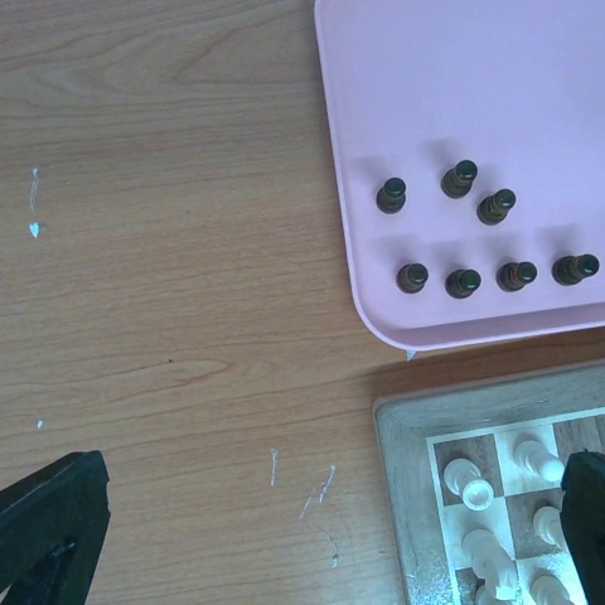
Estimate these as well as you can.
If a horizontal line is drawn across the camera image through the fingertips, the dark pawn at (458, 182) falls above it.
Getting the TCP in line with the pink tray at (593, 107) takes 14.4 centimetres to the right and 5.7 centimetres up.
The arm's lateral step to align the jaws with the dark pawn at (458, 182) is 6.3 centimetres to the right.
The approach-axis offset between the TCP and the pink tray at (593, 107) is 22.4 centimetres.
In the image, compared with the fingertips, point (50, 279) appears higher.
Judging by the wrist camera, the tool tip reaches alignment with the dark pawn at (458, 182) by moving up.
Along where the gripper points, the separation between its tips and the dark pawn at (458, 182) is 18.4 centimetres.
